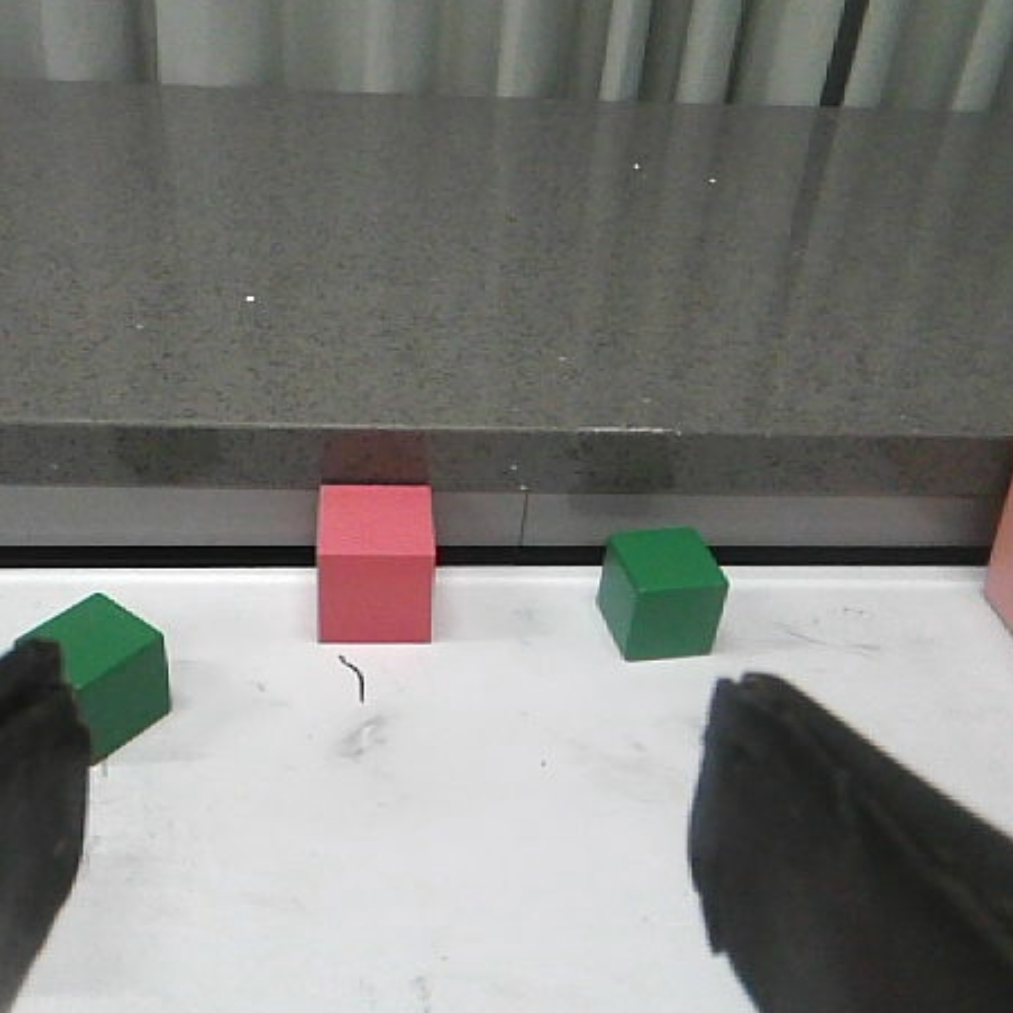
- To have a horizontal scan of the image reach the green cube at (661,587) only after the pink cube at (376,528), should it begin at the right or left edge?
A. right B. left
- B
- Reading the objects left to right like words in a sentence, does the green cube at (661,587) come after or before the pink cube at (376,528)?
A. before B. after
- B
